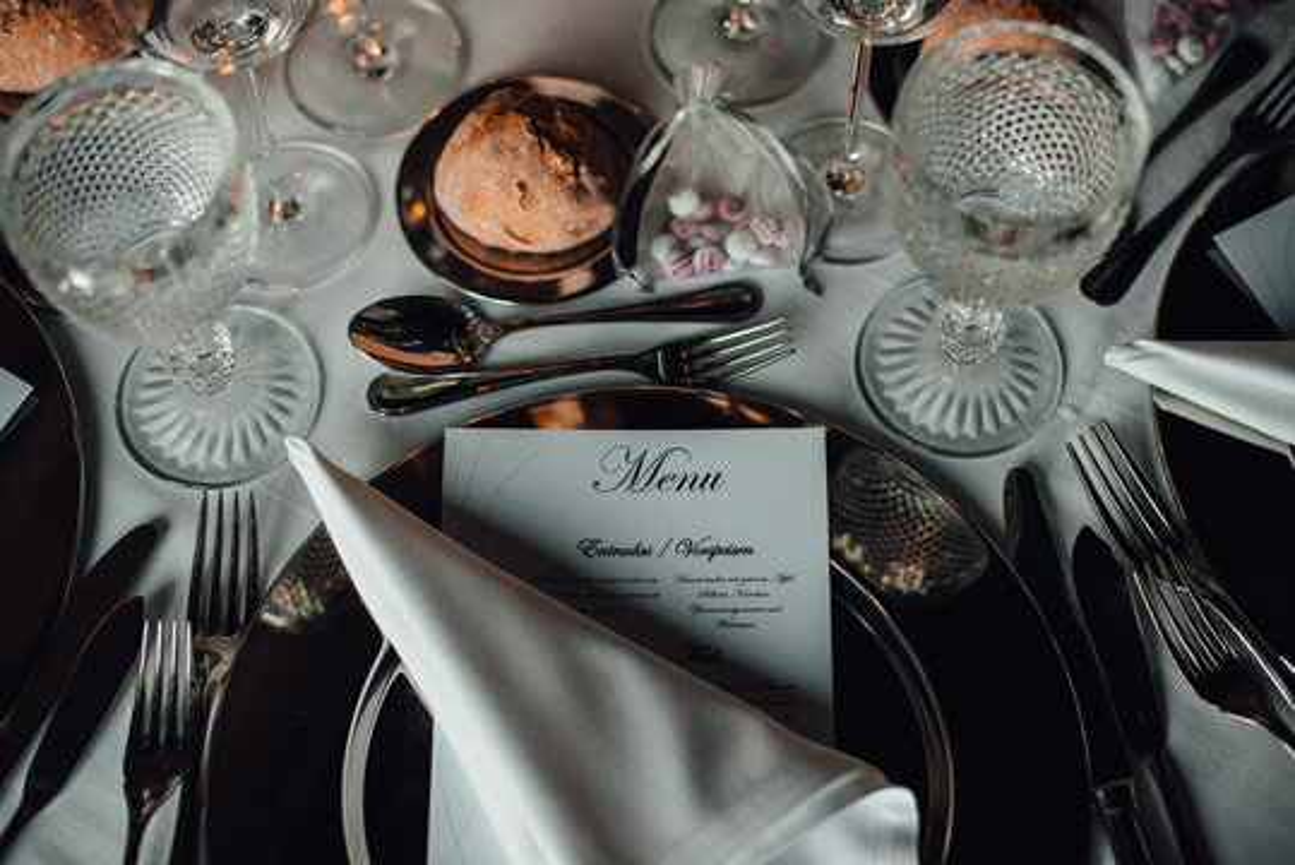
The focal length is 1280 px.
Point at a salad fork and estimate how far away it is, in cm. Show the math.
Position in the image: (652, 361)
Opposite edges: (368, 400), (791, 347)
Apparent span = sqrt((791 - 368)^2 + (400 - 347)^2) = 426 px
Physical span: about 17.0 cm
Depth = focal length * physical span / apparent span = 1280 * 17.0 / 426 = 51.1 cm
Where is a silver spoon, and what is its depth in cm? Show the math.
Position in the image: (472, 332)
Opposite edges: (351, 342), (755, 299)
Apparent span = sqrt((755 - 351)^2 + (342 - 299)^2) = 406 px
Physical span: about 16.4 cm
Depth = focal length * physical span / apparent span = 1280 * 16.4 / 406 = 51.7 cm
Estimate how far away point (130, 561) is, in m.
0.483
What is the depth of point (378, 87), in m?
0.577
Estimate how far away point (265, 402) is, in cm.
51.4
